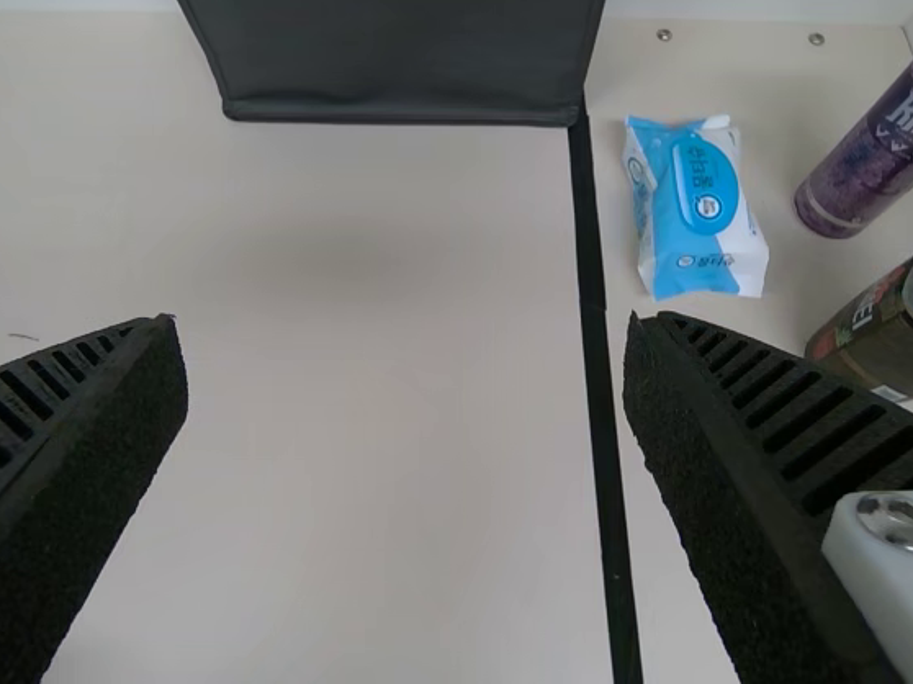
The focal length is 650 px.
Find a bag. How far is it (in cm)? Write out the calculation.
Pixel: (331, 9)
Edge pixels: (185, 12), (599, 12)
Apparent size = 599 - 185 = 414 px
True size ≈ 28.8 cm
Depth = focal length × true size / apparent size = 650 × 28.8 / 414 = 45.2 cm
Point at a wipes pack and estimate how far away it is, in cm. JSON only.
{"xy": [702, 243], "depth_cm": 43.9}
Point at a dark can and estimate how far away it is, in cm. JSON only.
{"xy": [899, 341], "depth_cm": 35.5}
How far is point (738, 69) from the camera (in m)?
0.572
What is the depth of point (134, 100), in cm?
54.7
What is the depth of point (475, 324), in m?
0.466
